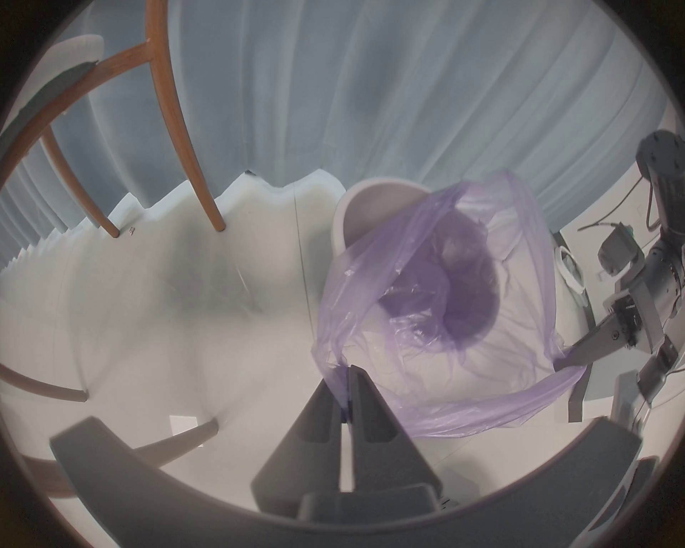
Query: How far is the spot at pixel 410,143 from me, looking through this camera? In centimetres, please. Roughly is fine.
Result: About 45 cm
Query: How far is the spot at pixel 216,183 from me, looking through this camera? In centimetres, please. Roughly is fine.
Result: About 36 cm
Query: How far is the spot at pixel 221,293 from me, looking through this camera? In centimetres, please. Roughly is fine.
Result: About 34 cm
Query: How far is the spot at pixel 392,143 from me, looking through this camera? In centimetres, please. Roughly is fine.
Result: About 46 cm
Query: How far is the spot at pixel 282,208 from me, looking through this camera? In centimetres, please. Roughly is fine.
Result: About 46 cm
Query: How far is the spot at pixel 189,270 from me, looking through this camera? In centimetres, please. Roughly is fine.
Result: About 33 cm
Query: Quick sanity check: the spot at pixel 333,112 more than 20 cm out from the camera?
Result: Yes
